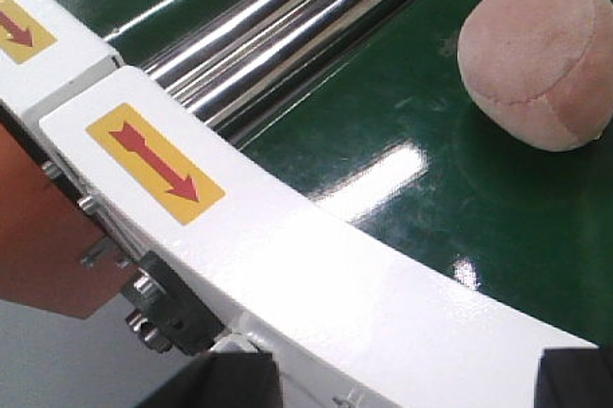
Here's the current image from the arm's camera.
Q: Width of the yellow label at [179, 185] please.
A: 2.4cm
Q: Find the depth of the yellow label at [179, 185].
A: 32.2cm
